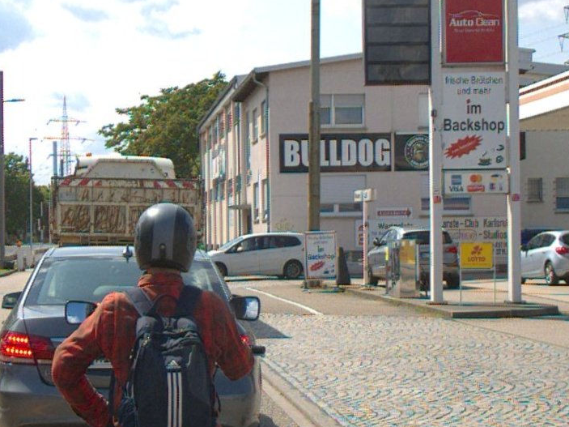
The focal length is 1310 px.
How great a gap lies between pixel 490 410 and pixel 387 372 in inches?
138

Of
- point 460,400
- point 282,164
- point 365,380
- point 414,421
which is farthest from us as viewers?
point 282,164

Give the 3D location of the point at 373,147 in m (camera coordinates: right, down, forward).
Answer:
(3.34, -2.38, 50.47)

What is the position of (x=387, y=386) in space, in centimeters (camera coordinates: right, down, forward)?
(105, 169, 1357)

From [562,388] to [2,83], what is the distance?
59471mm

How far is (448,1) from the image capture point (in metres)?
26.2

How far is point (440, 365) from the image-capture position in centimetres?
1513

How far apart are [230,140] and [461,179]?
4143cm

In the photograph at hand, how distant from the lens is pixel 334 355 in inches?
661

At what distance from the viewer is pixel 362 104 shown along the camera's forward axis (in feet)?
166

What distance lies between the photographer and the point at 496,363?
50.2 ft

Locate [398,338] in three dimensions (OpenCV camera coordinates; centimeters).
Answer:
(161, 169, 1877)

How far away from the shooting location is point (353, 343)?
1840cm

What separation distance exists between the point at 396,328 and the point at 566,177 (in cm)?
4227

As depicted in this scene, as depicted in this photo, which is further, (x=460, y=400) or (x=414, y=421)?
(x=460, y=400)

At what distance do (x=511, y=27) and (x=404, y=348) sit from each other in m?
10.6

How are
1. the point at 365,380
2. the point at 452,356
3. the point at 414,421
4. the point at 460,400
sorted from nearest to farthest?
the point at 414,421 < the point at 460,400 < the point at 365,380 < the point at 452,356

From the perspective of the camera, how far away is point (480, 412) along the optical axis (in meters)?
11.4

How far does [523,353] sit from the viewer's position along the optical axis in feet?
53.8

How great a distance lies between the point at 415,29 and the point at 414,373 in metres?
12.8

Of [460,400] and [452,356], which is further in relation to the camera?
[452,356]

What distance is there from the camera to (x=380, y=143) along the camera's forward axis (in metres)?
50.5

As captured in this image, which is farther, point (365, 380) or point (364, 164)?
point (364, 164)
